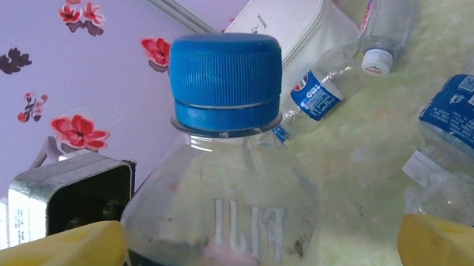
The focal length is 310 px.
If the wrist camera were aimed at the blue label at x=311, y=96, which way should it pan to aim at the bottle at x=392, y=9, left or right? Answer: Right.
Measuring how far the blue label at x=311, y=96 is from the bottle at x=392, y=9, with the tape's end hooked on the bottle at x=392, y=9, which way does the tape run across the photo: right or left? Answer: Left.
